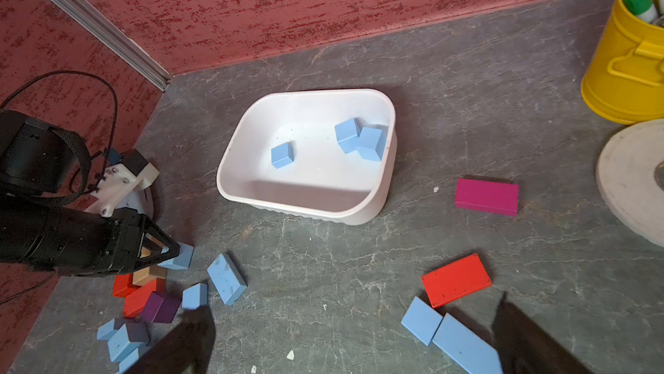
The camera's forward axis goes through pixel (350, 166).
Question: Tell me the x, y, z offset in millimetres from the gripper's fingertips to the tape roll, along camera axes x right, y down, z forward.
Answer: [270, -9, 159]

